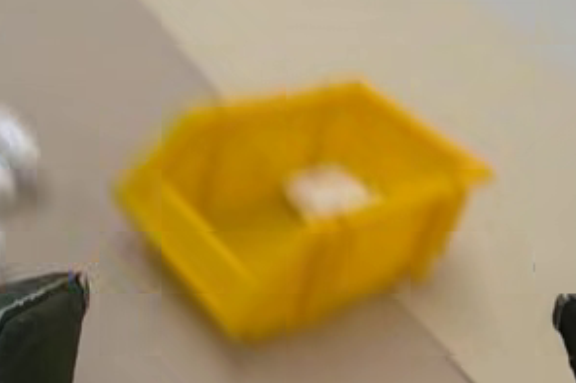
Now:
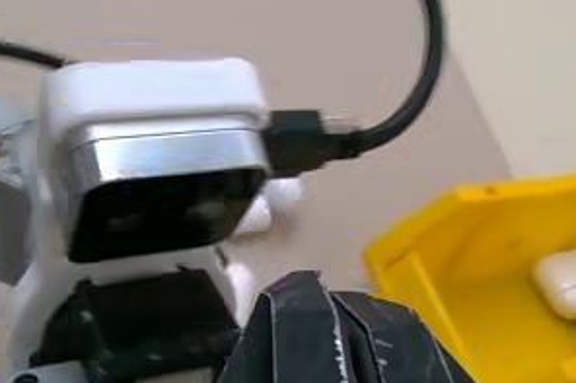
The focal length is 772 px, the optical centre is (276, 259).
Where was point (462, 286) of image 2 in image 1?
[220, 216]
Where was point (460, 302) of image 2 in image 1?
[222, 231]
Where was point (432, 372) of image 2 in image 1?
on the gripper
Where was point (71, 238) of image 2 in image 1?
moved
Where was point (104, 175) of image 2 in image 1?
moved
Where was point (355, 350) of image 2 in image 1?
on the gripper
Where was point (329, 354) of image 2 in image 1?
on the gripper
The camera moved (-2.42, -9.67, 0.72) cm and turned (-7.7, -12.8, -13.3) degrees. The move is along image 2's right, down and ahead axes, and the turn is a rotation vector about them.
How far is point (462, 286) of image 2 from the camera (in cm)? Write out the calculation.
In image 1: (220, 216)
Lens distortion: small
Without the rotation = (220, 216) rotated by (7.7, 12.8, 13.3) degrees = (417, 118)
Disparity in y = 118 - 286 = -168 px
Pixels from centre = 118 - 259 = -141 px
Depth = (focal length * move down - pixels from centre * move ahead) / disparity = (772 * (-9.67) - (-141) * 0.72) / (-168) = (-7465.24 - (-101.52)) / (-168) = -7363.72 / (-168) = 43.8 cm
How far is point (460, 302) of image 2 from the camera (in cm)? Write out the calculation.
In image 1: (222, 231)
Lens distortion: small
Without the rotation = (222, 231) rotated by (7.7, 12.8, 13.3) degrees = (415, 134)
Disparity in y = 134 - 302 = -168 px
Pixels from centre = 134 - 259 = -125 px
Depth = (focal length * move down - pixels from centre * move ahead) / disparity = (772 * (-9.67) - (-125) * 0.72) / (-168) = (-7465.24 - (-90)) / (-168) = -7375.24 / (-168) = 43.9 cm
